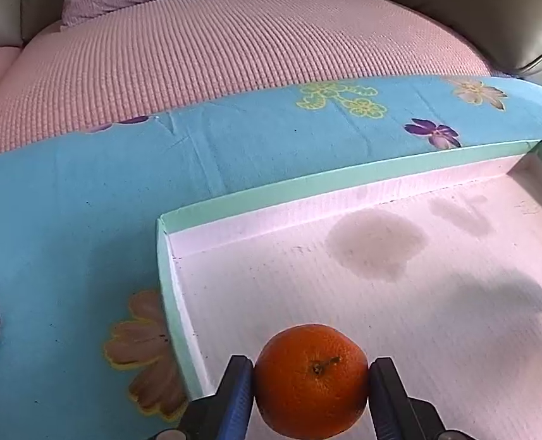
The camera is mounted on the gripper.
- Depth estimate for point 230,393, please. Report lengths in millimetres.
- That's 94 millimetres.
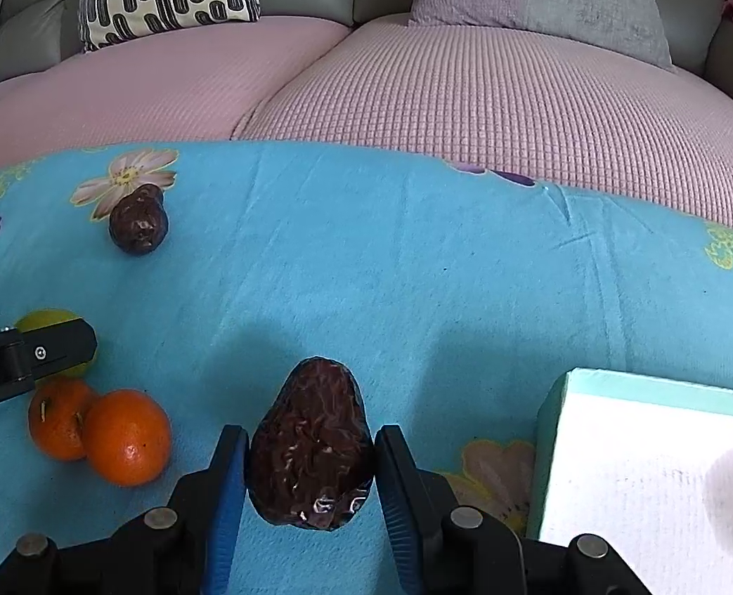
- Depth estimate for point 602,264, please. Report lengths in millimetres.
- That's 205 millimetres.
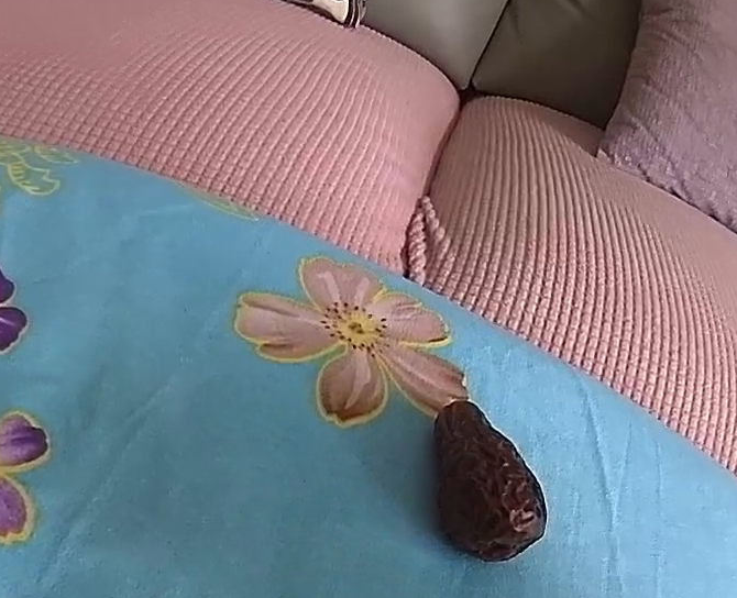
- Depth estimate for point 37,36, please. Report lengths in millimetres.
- That's 406 millimetres.
